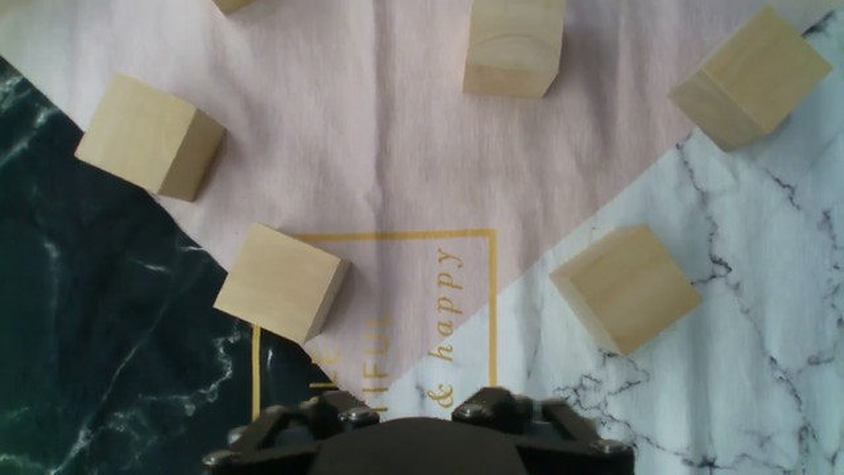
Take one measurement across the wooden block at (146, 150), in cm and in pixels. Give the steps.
True span ≈ 6.0 cm
Edges: (132, 182), (171, 95)
Apparent span = √((171 - 132)² + (182 - 95)²) = 95 px
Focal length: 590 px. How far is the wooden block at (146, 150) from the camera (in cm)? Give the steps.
Depth = focal length · true span / apparent span = 590 · 6.0 / 95 = 37.3 cm
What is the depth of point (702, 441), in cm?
41.9
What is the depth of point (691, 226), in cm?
42.9
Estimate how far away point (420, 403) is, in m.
0.421
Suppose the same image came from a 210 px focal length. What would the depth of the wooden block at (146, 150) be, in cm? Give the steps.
Depth = focal length · true span / apparent span = 210 · 6.0 / 95 = 13.3 cm
